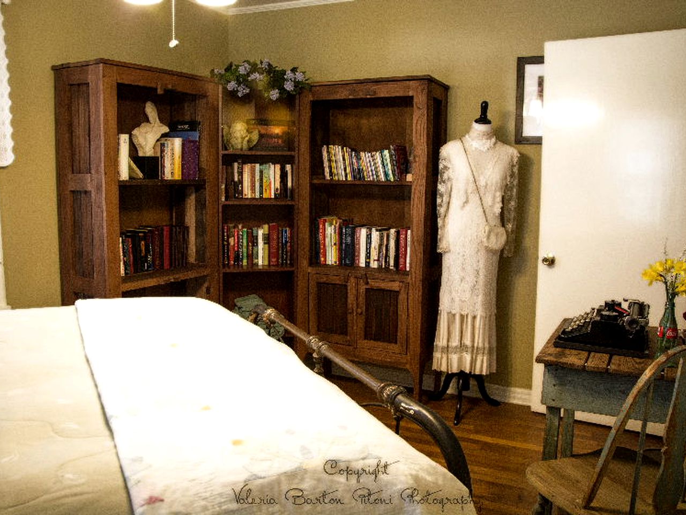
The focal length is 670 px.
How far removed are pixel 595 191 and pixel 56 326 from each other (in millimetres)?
2578

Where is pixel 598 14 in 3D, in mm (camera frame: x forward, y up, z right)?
(3434, 1249, 1315)

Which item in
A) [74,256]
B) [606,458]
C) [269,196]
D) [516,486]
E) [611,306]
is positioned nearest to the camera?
[606,458]

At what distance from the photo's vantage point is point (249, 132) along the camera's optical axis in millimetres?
3949

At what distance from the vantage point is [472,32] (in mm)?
3729

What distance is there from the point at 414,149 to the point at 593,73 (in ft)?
3.18

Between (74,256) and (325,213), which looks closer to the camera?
(74,256)

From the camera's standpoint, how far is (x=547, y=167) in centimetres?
349

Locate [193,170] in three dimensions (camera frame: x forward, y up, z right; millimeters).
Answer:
(3706, 477, -818)

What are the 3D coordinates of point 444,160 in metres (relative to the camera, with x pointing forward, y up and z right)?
(3.57, 0.51, 0.54)

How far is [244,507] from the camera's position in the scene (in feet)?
3.48

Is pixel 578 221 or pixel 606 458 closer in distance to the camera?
pixel 606 458

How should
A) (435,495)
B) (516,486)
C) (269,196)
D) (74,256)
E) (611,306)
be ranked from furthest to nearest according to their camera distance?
(269,196) → (74,256) → (516,486) → (611,306) → (435,495)

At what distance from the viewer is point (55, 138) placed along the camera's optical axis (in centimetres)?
326

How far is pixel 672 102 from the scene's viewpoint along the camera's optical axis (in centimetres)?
317

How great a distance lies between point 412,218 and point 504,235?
490 mm

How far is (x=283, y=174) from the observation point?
13.2ft

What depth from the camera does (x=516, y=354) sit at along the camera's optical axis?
12.5 ft

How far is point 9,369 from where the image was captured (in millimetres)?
1635

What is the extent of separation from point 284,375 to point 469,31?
9.24 feet

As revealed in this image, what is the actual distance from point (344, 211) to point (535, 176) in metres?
1.17

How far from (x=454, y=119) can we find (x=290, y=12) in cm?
128

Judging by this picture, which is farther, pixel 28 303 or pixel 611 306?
pixel 28 303
